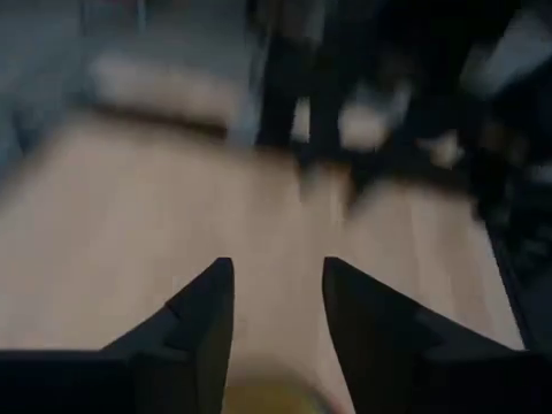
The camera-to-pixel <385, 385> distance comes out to 7.2 centimeters.
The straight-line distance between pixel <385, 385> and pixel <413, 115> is 14.1 centimeters.
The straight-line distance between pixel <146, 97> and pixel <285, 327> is 44.2 centimeters.
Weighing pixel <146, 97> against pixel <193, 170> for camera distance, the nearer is pixel <193, 170>.
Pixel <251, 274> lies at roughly 44.1 centimeters from the camera.
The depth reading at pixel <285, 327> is 40.8 centimeters.
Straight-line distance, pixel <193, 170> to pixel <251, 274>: 18.1 centimeters.
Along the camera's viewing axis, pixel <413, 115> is 18.1 centimeters out.
